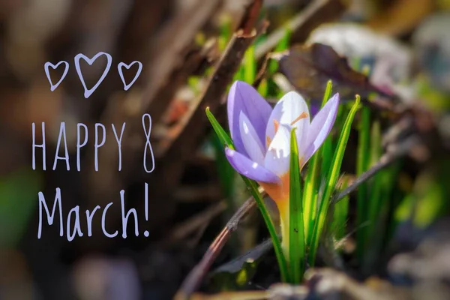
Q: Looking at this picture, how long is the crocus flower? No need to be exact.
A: I'd guess 7 cm.
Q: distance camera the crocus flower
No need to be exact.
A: Approximately 40 cm.
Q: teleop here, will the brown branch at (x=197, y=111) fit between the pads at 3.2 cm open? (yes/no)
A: Yes
